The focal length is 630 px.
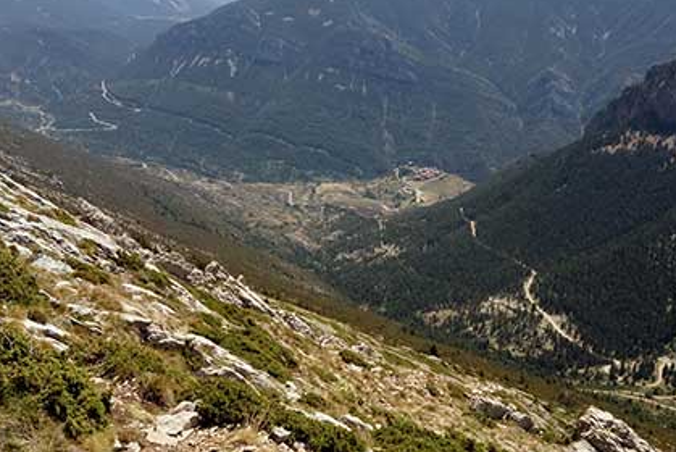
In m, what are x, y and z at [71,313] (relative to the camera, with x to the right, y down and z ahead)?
(-12.04, 3.94, 30.04)

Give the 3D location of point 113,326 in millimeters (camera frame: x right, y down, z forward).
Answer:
(-10423, 4669, 30816)

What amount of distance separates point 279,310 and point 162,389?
44730 mm

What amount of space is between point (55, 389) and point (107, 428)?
6.07 feet

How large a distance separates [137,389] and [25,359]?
14.7ft

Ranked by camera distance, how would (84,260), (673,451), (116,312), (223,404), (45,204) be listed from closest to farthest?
(223,404) < (116,312) < (84,260) < (45,204) < (673,451)

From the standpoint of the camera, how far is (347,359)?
5510cm

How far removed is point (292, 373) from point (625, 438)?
1079 inches

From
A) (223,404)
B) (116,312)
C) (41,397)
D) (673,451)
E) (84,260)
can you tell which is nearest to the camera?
(41,397)

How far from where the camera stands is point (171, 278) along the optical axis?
53.8 metres

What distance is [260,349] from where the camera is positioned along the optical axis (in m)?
40.1

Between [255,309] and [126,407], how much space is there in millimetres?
39648

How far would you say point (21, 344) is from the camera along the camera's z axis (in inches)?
814

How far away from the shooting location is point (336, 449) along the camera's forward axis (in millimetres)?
21478

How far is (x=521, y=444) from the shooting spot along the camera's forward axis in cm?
4588

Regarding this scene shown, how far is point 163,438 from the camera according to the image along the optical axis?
20.0 meters

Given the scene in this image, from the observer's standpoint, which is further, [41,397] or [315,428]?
[315,428]

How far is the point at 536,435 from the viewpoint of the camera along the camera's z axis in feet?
163

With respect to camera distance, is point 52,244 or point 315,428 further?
point 52,244

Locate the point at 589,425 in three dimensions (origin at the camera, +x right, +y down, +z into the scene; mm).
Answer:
(19916, 15660, 49519)

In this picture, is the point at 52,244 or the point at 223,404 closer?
the point at 223,404

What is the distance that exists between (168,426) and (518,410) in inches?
1610

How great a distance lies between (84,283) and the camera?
36.2m
